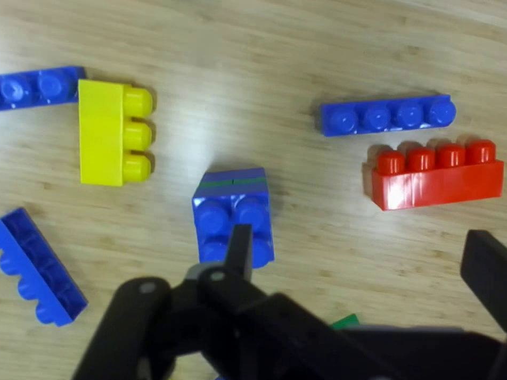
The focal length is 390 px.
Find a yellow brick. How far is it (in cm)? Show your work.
Pixel: (113, 102)
Endpoints: (115, 83), (115, 186)
Span in the image = 186 − 83 = 103 px
Actual span ≈ 9.3 cm
Distance from the camera = focal length × actual span / span in the image = 390 × 9.3 / 103 = 35.2 cm
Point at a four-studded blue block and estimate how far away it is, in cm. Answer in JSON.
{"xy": [9, 234], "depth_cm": 36.8}
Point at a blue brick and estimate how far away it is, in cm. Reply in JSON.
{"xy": [35, 88], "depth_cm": 33.8}
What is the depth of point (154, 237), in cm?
42.1
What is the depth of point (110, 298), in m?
0.437
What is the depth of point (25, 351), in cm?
44.5
